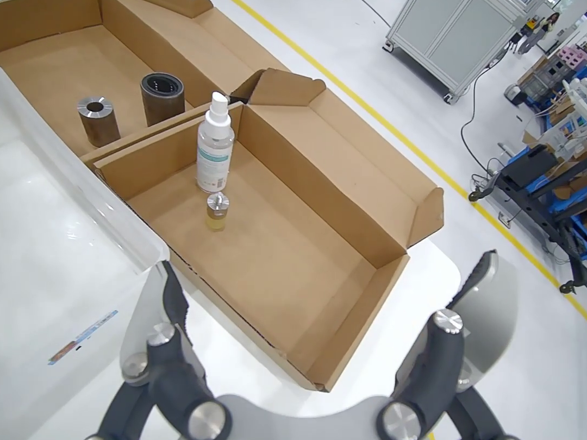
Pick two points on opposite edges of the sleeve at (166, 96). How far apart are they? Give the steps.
Actual span ≈ 5.1 cm
Edge pixels: (142, 101), (184, 93)
Span in pixels = √((184 − 142)² + (101 − 93)²) = 43 px
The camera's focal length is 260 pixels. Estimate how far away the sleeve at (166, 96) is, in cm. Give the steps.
Distance = focal length × actual span / span in pixels = 260 × 5.1 / 43 = 30.8 cm
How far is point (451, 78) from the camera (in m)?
2.453
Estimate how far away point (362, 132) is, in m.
0.540
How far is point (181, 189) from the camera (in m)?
0.352
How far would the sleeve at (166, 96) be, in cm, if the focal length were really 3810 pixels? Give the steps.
Distance = focal length × actual span / span in pixels = 3810 × 5.1 / 43 = 451.9 cm
